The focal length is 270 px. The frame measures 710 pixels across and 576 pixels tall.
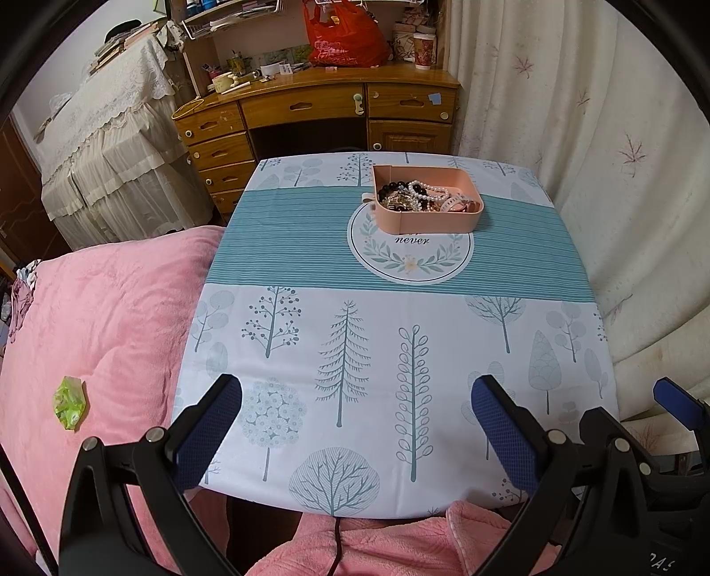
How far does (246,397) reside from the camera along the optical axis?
310mm

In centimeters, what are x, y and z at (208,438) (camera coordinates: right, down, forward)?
(-5.1, 4.9, 7.8)

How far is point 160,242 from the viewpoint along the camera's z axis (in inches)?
25.66

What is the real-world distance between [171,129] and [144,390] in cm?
118.4

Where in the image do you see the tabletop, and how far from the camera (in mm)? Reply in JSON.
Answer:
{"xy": [310, 319], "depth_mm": 358}

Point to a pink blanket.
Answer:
[102,319]

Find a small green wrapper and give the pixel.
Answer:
(70, 402)

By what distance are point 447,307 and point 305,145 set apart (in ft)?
3.632

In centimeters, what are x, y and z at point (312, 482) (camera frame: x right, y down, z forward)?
(-4.6, 20.7, 25.6)

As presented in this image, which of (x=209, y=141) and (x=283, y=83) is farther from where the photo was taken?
(x=209, y=141)

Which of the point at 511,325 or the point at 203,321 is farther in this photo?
the point at 203,321

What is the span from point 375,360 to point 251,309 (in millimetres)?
188

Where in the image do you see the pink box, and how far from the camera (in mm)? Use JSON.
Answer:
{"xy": [427, 217], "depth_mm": 385}

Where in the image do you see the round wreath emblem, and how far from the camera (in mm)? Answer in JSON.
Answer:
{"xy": [410, 252], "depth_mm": 401}

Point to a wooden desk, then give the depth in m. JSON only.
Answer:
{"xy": [310, 110], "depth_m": 0.855}

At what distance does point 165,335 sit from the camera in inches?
20.60

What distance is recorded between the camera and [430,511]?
22.9cm

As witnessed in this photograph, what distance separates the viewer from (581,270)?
36.6 cm

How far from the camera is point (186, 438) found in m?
0.065

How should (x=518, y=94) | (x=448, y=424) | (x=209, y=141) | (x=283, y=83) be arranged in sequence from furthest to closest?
(x=209, y=141), (x=283, y=83), (x=518, y=94), (x=448, y=424)

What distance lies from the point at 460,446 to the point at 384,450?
0.089 meters

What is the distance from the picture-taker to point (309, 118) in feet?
2.910

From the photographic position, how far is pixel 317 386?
1.029 feet
